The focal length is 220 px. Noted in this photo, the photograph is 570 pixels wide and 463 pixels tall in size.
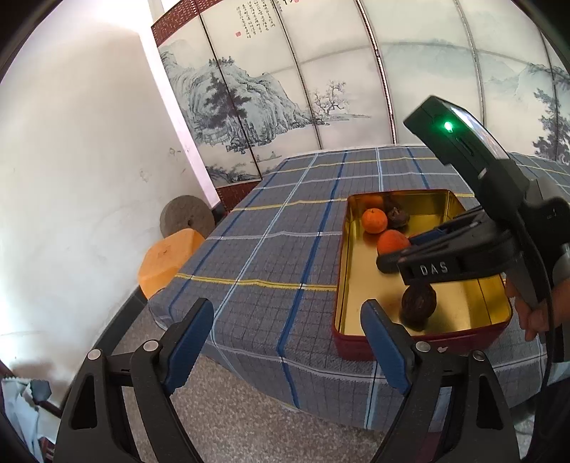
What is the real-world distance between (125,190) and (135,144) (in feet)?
1.116

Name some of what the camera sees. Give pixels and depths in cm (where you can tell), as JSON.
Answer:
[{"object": "stone wheel", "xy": [187, 216], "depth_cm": 155.8}, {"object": "orange stool", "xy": [167, 260], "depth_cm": 76.4}, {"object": "gold-lined red tin", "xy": [495, 306]}]

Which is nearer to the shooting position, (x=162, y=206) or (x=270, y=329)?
(x=270, y=329)

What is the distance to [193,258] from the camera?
0.411 meters

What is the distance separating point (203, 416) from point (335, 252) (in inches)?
35.31

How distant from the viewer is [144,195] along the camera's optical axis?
130.8 centimetres

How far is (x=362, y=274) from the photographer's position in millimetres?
266

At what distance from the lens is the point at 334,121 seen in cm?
106.2

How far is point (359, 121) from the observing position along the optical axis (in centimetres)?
96.3

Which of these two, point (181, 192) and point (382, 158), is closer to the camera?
point (382, 158)

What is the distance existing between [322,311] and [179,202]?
1.577 m

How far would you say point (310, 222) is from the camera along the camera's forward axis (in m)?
0.391

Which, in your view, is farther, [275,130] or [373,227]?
[275,130]

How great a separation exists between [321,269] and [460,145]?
0.233 metres

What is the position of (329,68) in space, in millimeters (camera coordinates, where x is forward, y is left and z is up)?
(845, -223, 885)

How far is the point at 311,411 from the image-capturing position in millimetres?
221

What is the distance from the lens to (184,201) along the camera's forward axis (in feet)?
5.066

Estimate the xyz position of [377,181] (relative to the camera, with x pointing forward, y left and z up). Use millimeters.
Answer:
(447, -203, 135)
